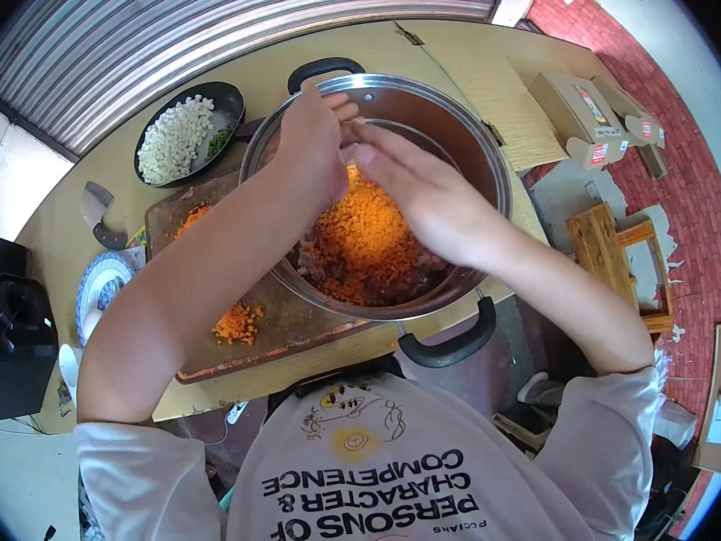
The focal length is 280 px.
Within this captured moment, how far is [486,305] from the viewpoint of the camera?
22.5cm

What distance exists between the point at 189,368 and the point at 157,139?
39.0cm

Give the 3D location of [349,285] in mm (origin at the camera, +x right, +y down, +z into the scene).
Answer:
(-13, 19, 349)

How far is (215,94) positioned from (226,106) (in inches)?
2.13

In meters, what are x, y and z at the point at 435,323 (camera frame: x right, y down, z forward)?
(0.104, 0.072, 0.367)

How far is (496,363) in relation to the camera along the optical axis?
4.427ft

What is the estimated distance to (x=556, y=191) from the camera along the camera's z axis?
1.31m

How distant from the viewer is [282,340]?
348mm

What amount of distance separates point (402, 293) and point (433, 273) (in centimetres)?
6.1

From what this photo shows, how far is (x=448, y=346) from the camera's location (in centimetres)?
21.6

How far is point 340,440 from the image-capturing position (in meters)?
0.23

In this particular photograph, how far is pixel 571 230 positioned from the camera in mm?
1160

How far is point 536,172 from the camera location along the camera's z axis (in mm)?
1425

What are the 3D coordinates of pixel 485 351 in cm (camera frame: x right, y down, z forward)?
(70.1, 44.5, 138.2)

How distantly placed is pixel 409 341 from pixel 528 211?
356 mm

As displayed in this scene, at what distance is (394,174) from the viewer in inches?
6.45
